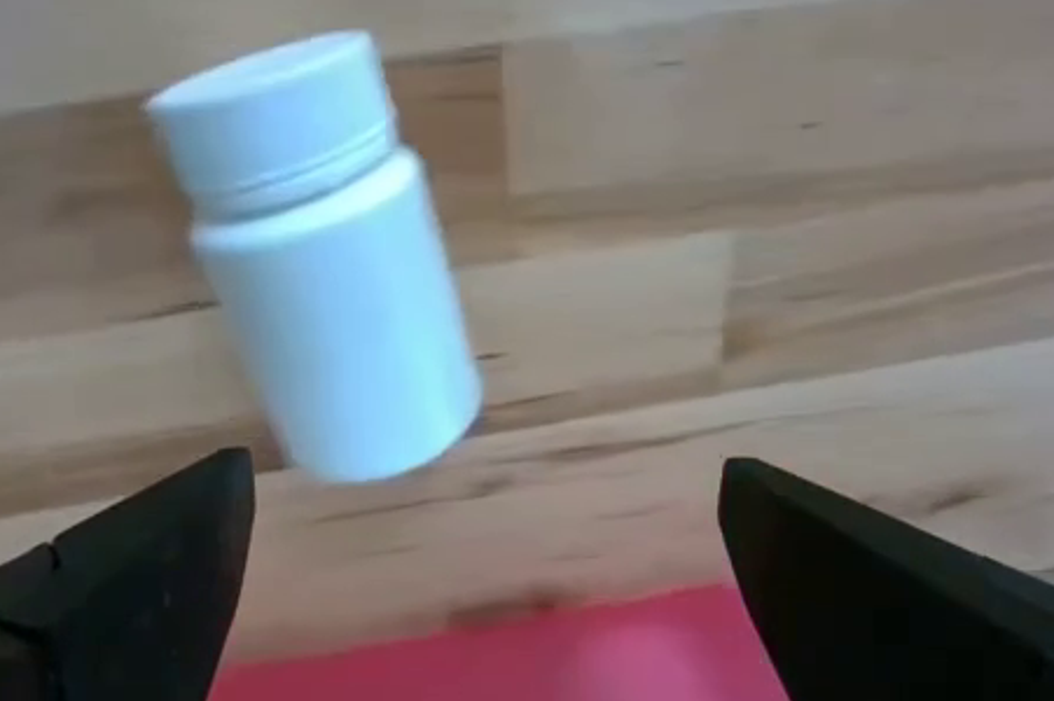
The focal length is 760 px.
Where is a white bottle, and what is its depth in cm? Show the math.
Location: (316, 241)
Edges: (220, 299), (436, 227)
Size in the image = √((436 − 220)² + (299 − 227)²) = 228 px
Real size ≈ 3.7 cm
Depth = focal length × real size ÷ size in the image = 760 × 3.7 ÷ 228 = 12.3 cm
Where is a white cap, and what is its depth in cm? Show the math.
Location: (274, 122)
Edges: (171, 162), (386, 90)
Size in the image = √((386 − 171)² + (162 − 90)²) = 227 px
Real size ≈ 3.4 cm
Depth = focal length × real size ÷ size in the image = 760 × 3.4 ÷ 227 = 11.4 cm
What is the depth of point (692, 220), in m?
0.163
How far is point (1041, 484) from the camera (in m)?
0.223
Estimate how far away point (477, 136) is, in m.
0.147
